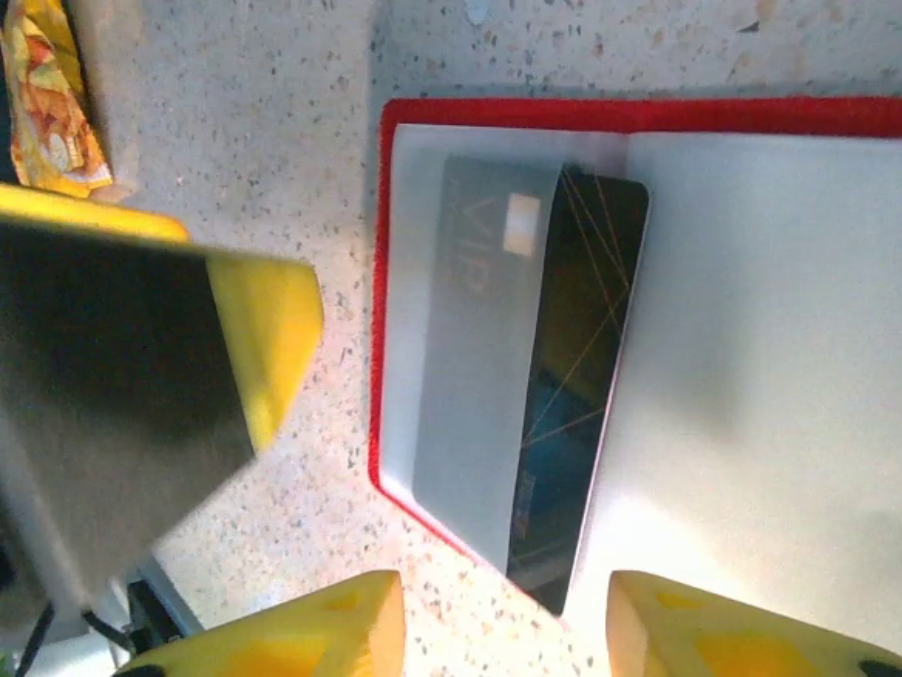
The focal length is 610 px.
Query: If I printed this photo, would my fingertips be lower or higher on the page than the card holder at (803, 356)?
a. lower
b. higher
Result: a
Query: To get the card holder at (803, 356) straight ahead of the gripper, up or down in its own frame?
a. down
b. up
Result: b
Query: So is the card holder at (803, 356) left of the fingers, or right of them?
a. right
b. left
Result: a
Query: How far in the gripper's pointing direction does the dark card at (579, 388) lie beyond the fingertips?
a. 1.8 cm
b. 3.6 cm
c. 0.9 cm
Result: b
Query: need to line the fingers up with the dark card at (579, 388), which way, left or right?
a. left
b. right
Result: b
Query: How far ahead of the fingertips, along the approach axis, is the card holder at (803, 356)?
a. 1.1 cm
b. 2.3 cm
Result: a
